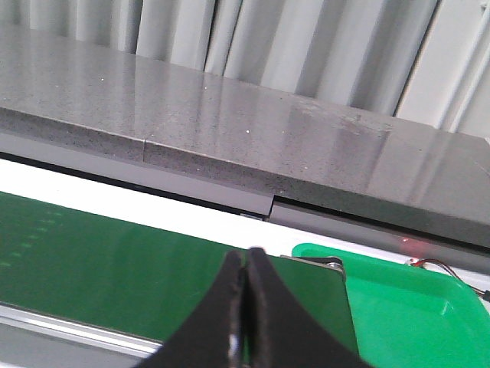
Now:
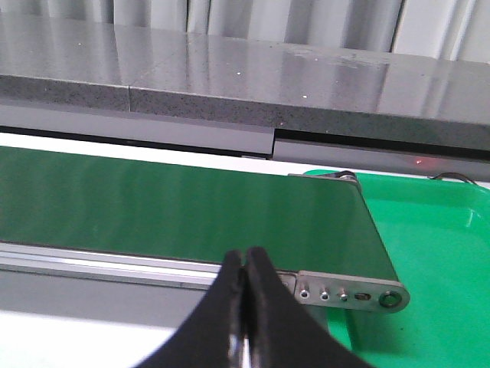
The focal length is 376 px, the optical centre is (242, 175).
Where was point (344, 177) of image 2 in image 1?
[331, 264]
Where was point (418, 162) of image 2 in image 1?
[405, 241]
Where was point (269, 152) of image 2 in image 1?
[267, 213]
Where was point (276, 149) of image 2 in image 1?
[274, 212]
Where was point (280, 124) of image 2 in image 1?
[280, 192]
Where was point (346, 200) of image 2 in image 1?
[330, 292]
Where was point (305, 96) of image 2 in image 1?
[305, 167]
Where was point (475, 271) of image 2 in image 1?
out of view
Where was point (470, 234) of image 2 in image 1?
[441, 326]
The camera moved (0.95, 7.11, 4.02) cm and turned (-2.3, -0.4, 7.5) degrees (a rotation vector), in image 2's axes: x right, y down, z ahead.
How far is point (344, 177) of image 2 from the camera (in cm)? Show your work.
Match in image 1: (331, 264)
Lens distortion: small
With the camera's turn undone = (331, 264) rotated by (2.3, 0.4, -7.5) degrees = (343, 236)
Parallax in y = 236 - 177 = 59 px
Pixels from centre = 236 - 175 = 61 px
Depth = (focal length * move down - pixels from centre * move ahead) / parallax = (376 * 7.11 - 61 * 4.02) / 59 = (2673.36 - 245.22) / 59 = 2428.14 / 59 = 41.2 cm
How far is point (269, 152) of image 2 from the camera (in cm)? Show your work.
Match in image 1: (267, 213)
Lens distortion: small
With the camera's turn undone = (267, 213) rotated by (2.3, 0.4, -7.5) degrees = (273, 194)
Parallax in y = 194 - 152 = 42 px
Pixels from centre = 194 - 175 = 19 px
Depth = (focal length * move down - pixels from centre * move ahead) / parallax = (376 * 7.11 - 19 * 4.02) / 42 = (2673.36 - 76.38) / 42 = 2596.98 / 42 = 61.8 cm
